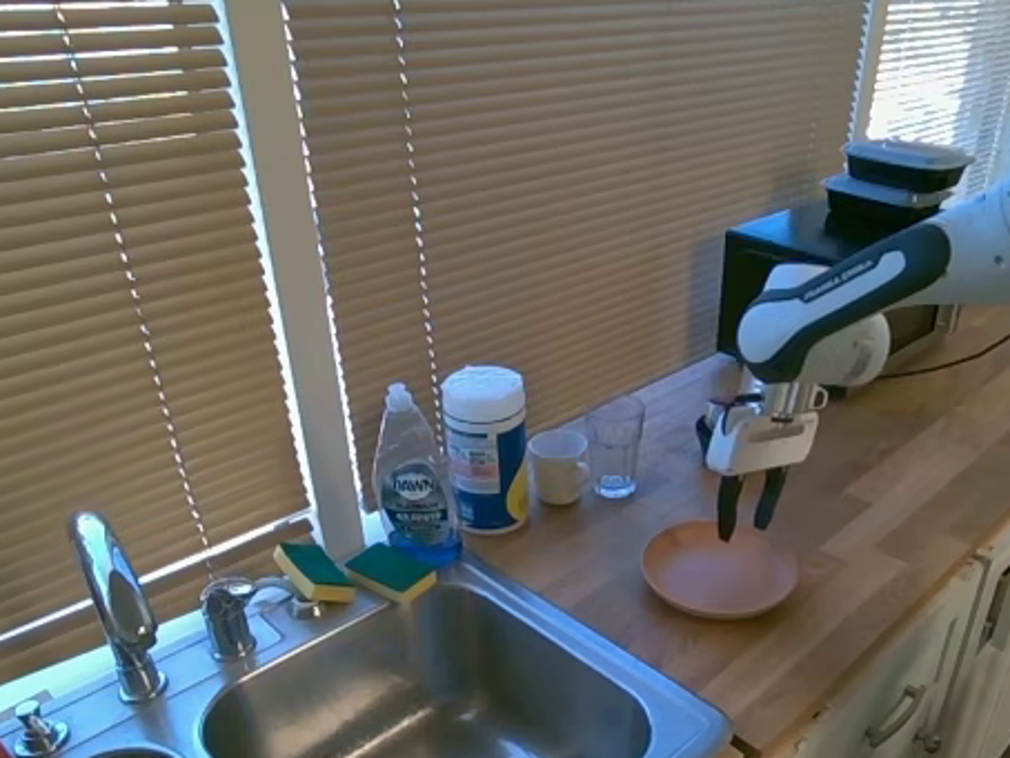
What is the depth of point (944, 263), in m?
0.798
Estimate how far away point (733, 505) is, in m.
1.104
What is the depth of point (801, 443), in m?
1.164
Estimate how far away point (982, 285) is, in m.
0.799
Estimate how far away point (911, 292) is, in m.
0.822
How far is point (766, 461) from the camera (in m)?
1.113
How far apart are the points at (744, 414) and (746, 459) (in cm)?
6.0
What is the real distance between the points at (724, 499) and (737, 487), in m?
0.024
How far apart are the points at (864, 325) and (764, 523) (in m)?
0.322
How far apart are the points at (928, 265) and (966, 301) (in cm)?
5.8
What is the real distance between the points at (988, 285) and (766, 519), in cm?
46.1
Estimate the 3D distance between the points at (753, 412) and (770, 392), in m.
0.033
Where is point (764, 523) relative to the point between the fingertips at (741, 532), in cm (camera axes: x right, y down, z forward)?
3.4, -1.0, 2.2
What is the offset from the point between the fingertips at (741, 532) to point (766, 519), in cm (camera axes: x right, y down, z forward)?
3.6, -1.7, 1.8
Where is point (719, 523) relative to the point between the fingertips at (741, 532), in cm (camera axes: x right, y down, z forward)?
-3.6, -1.4, -3.8
